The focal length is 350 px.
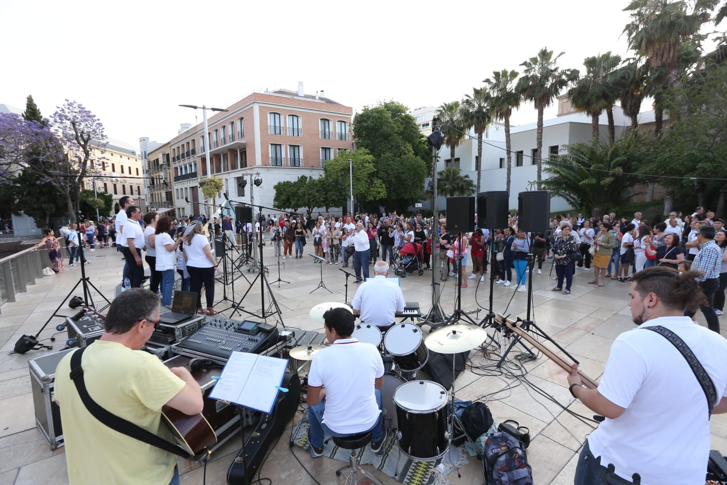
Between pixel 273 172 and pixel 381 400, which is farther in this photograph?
pixel 273 172

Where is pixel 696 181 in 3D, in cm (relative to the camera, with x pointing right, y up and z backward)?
(1530, 282, -1622)

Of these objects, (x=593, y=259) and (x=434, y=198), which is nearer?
(x=434, y=198)

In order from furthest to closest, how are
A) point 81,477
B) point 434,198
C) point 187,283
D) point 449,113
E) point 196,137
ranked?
1. point 196,137
2. point 449,113
3. point 187,283
4. point 434,198
5. point 81,477

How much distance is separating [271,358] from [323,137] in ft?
116

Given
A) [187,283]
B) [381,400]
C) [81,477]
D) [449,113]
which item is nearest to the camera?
[81,477]

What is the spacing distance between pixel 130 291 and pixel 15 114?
29.3 m

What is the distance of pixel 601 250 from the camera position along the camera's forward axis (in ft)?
30.2

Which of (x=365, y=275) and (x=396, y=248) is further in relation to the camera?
(x=396, y=248)

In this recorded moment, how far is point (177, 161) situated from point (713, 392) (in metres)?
54.4

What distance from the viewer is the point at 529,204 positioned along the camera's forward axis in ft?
17.1

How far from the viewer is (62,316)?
21.1 feet

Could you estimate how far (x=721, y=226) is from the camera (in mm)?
7773

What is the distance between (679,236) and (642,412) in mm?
7255

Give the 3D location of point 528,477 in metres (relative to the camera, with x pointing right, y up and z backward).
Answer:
(1.28, -1.82, -2.73)

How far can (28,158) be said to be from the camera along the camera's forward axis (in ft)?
72.3

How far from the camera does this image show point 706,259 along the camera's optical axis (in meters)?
5.43

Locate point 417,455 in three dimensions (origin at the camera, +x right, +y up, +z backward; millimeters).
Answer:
(443, -1741, -2887)

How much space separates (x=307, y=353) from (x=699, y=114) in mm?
19310

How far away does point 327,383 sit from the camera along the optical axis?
2693 millimetres

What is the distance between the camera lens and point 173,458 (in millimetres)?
1906

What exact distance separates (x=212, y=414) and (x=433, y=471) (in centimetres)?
201

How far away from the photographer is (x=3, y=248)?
1966cm
